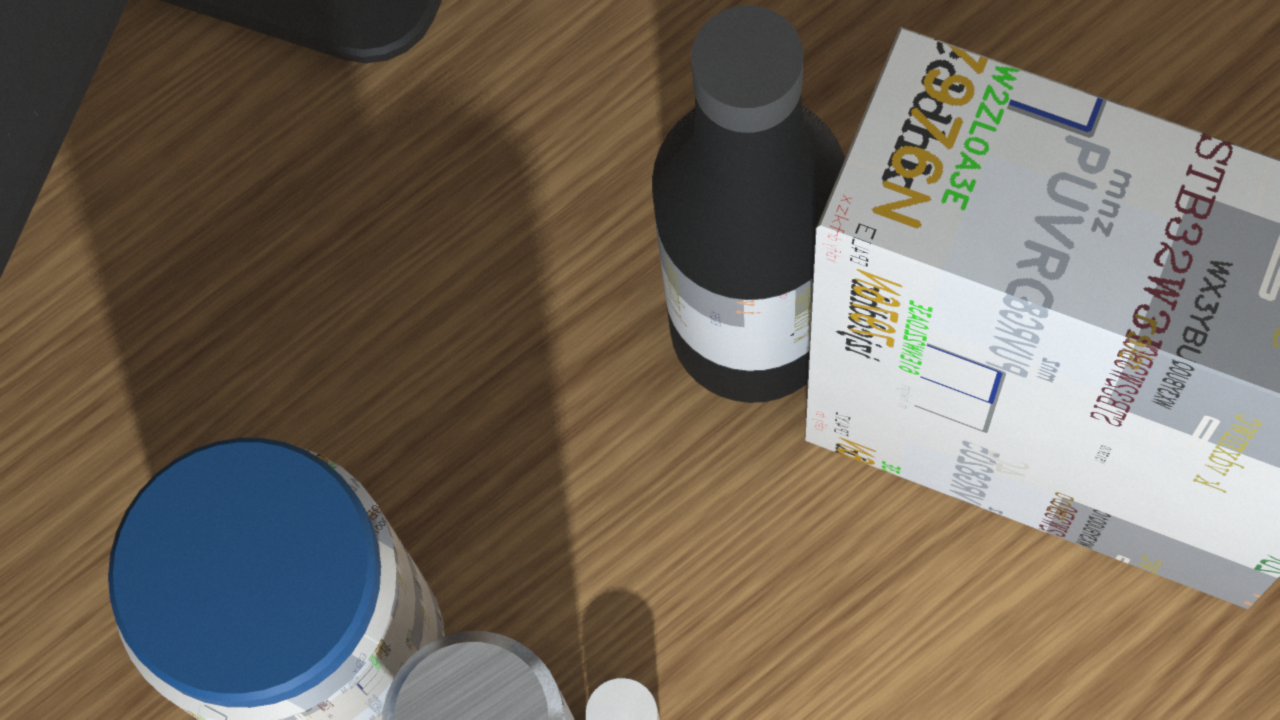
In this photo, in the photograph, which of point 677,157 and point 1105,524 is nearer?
point 677,157

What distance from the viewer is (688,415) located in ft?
2.843

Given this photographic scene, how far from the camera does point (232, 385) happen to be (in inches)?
34.59

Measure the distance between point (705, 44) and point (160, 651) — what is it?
235mm

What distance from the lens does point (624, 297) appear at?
88.1 cm

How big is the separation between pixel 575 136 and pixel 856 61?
0.108 metres

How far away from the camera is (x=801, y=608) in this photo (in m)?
0.844

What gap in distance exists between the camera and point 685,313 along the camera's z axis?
80.0 cm

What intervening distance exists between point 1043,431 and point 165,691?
27.4 cm

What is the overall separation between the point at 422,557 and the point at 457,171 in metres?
0.145

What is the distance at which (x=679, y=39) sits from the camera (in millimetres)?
910

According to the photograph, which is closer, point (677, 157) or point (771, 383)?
point (677, 157)

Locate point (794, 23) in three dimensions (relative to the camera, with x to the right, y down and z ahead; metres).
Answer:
(0.057, -0.125, 0.909)

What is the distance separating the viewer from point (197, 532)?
0.716 metres

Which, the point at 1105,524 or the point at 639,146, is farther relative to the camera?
the point at 639,146

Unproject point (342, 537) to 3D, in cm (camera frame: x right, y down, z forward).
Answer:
(-8.7, 5.2, 71.3)

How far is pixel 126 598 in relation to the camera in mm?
711
